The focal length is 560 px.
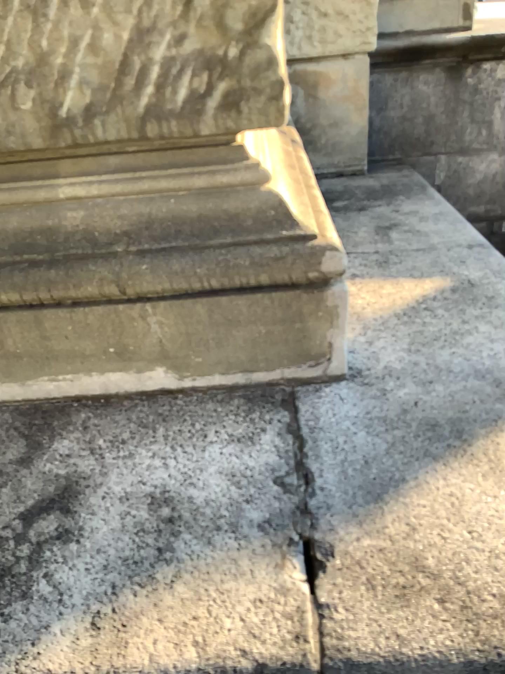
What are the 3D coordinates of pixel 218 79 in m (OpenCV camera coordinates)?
(-0.06, -0.49, 1.08)

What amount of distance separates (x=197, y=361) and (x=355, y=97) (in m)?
2.01

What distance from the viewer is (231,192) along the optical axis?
1224 millimetres

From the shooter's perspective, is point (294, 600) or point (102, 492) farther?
point (102, 492)

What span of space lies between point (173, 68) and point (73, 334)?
59cm

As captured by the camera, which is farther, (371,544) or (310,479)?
(310,479)

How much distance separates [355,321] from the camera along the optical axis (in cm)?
155

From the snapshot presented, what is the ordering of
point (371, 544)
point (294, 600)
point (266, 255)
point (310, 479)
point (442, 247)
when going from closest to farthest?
point (294, 600) < point (371, 544) < point (310, 479) < point (266, 255) < point (442, 247)

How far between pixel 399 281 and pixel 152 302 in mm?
876

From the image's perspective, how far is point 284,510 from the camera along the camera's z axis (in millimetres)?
995

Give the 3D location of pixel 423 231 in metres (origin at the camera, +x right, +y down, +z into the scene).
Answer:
(0.65, -0.37, 2.10)

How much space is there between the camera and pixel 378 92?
9.73ft

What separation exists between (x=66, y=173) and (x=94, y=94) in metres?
0.22

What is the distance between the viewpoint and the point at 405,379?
1.29 m

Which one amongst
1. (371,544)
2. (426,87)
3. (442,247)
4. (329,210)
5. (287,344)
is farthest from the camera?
(426,87)

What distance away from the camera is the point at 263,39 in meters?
1.05

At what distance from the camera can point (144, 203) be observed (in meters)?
1.23

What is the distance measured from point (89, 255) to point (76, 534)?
56 centimetres

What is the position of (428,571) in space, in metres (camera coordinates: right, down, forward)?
(0.28, 0.38, 0.86)

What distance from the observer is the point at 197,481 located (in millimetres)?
1073

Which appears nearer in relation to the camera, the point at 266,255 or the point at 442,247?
the point at 266,255

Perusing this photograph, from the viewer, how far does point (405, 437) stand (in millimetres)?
1120

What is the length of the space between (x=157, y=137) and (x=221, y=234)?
0.23 metres
